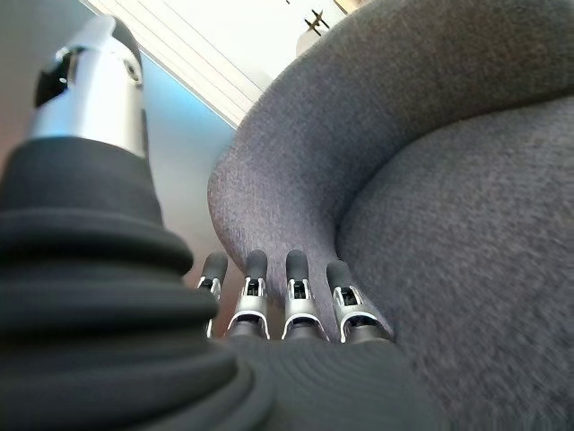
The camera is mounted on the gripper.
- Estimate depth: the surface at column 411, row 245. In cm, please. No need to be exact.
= 52
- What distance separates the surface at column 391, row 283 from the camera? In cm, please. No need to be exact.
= 51
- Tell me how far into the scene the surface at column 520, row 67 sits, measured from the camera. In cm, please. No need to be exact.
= 52
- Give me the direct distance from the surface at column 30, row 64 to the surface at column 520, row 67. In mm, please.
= 1137
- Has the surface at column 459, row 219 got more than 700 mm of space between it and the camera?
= No
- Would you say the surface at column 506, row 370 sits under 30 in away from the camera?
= Yes
